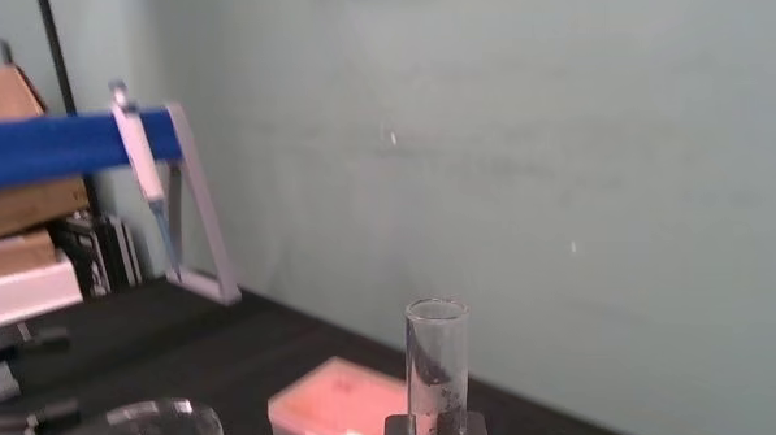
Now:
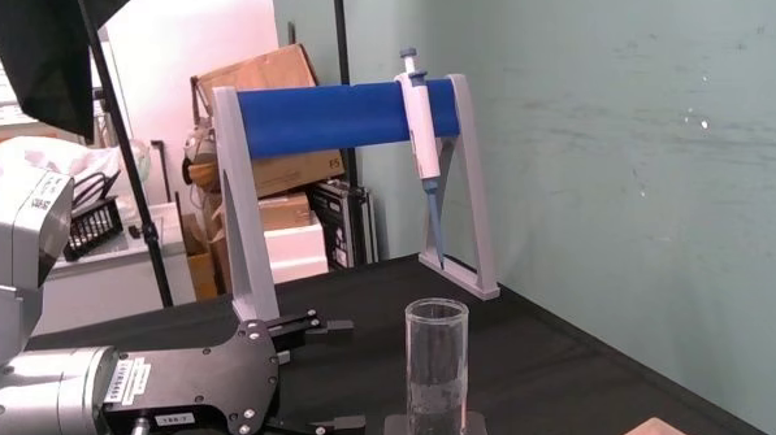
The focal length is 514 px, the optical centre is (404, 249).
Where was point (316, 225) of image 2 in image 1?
[64, 263]
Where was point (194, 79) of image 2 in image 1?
out of view
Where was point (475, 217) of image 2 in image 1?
[207, 230]
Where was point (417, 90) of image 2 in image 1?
[131, 119]
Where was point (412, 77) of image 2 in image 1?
[123, 107]
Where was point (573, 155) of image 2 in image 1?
[306, 169]
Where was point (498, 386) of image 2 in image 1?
[232, 369]
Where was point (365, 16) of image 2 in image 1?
[93, 39]
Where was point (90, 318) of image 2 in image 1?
out of view
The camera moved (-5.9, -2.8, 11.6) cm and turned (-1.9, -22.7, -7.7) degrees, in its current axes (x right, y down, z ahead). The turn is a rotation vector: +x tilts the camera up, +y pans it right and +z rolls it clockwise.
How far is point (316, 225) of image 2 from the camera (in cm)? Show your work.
In image 1: (64, 263)
Lens distortion: small
With the camera's turn undone = (64, 263) rotated by (1.9, 22.7, 7.7) degrees = (307, 219)
Parallax in x = 307 - 316 = -9 px, too small to triangulate
Depth by eye ≈ 174.0 cm
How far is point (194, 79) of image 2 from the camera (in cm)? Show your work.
In image 1: out of view, so can't triangulate
Depth by eye ≈ 164.4 cm
